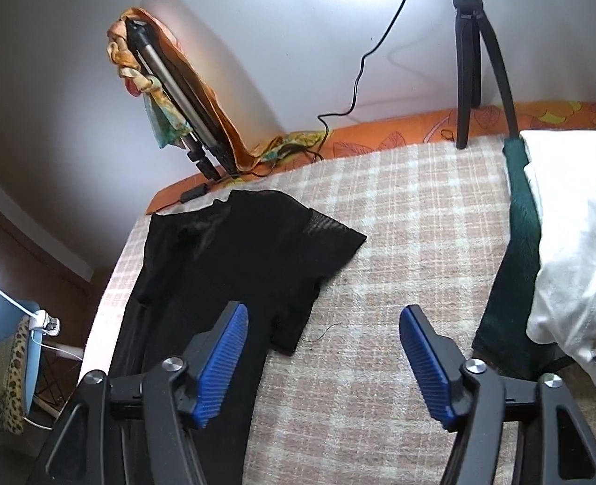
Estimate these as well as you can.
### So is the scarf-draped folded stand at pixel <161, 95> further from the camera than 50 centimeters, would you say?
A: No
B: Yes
A

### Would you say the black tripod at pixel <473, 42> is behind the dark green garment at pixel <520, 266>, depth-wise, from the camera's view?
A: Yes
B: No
A

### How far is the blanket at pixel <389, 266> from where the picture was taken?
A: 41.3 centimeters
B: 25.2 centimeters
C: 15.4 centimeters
B

